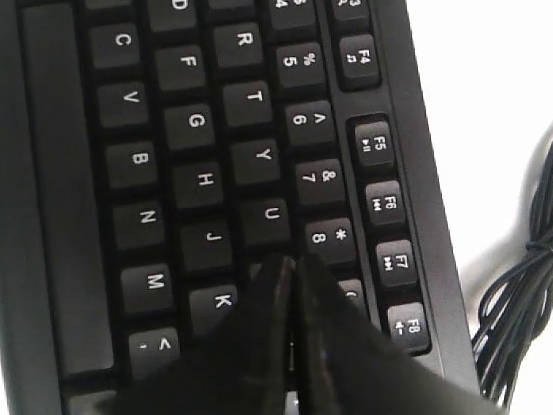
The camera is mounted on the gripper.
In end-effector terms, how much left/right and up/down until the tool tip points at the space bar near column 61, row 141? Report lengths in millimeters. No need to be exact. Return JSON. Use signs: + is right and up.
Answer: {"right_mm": -70, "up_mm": 31}
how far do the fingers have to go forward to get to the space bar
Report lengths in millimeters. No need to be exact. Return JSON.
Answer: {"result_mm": 45}
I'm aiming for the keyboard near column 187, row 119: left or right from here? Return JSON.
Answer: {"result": "left"}
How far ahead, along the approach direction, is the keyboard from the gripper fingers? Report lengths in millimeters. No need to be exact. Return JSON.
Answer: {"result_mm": 49}
